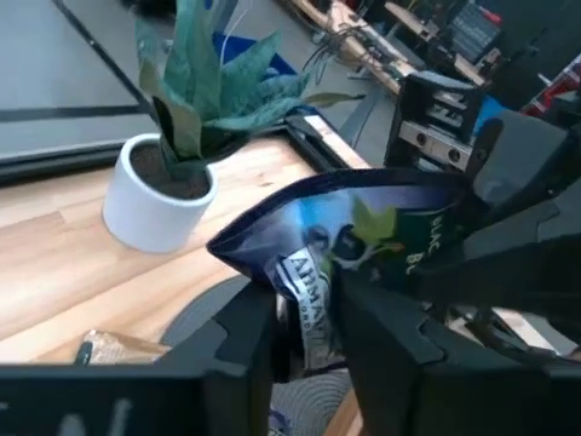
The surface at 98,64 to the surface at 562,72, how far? 3788 millimetres
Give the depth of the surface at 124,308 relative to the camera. 325 millimetres
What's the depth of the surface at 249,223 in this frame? 94 millimetres
